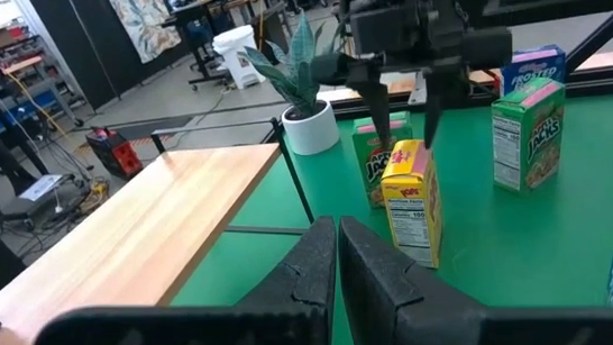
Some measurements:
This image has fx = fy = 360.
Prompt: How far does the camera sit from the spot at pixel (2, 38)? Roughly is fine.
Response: It's roughly 174 in from the lens.

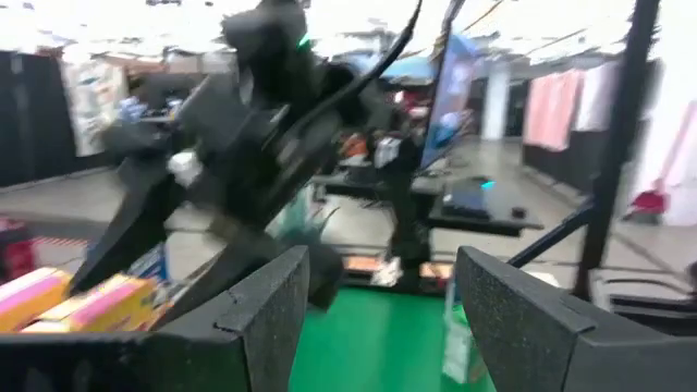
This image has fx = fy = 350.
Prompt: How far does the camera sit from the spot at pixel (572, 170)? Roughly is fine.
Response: It's roughly 178 in from the lens.

